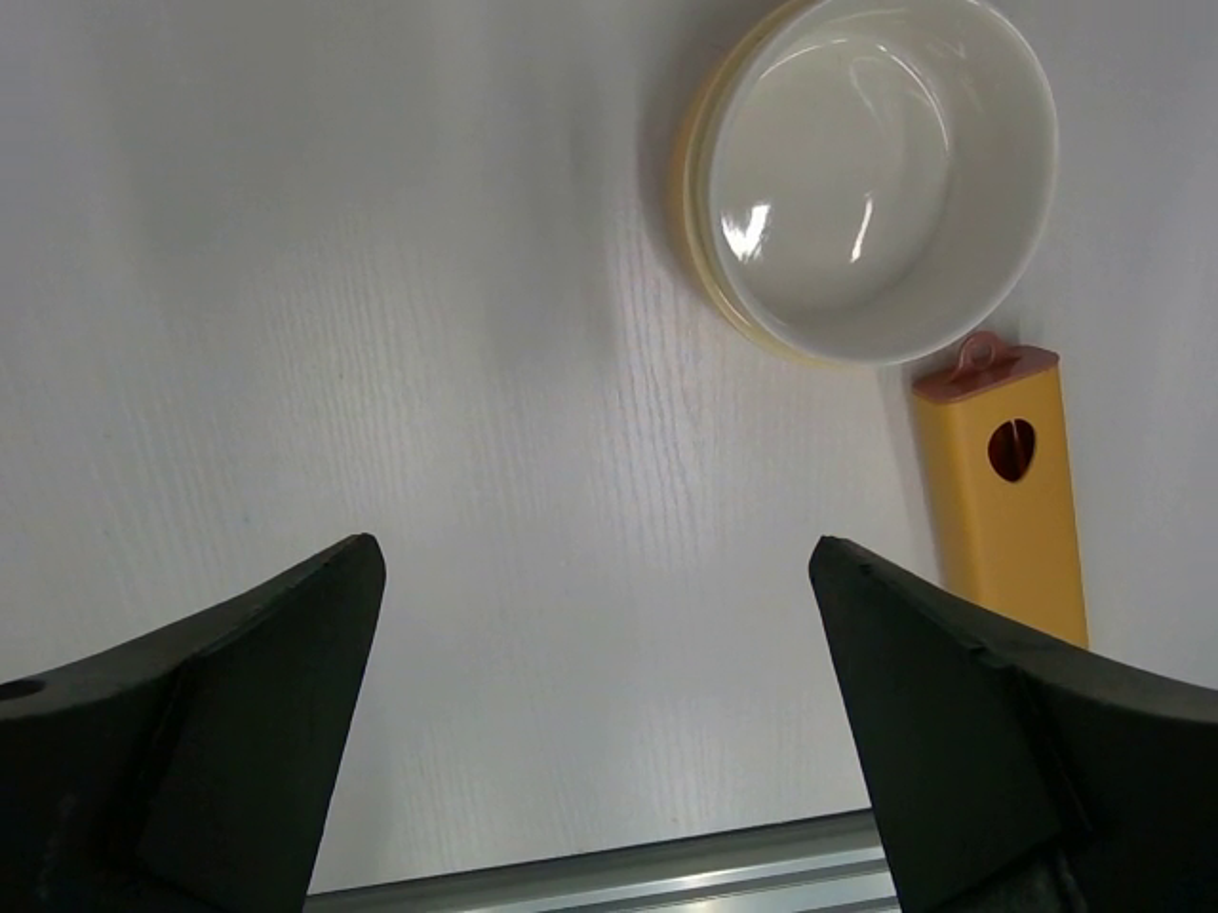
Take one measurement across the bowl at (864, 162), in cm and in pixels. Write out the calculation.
True size ≈ 11.7 cm
Edge pixels: (672, 182), (1053, 182)
Size in the image = 1053 − 672 = 381 px
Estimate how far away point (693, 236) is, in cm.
23.3
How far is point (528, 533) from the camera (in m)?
0.304
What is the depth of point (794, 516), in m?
0.316
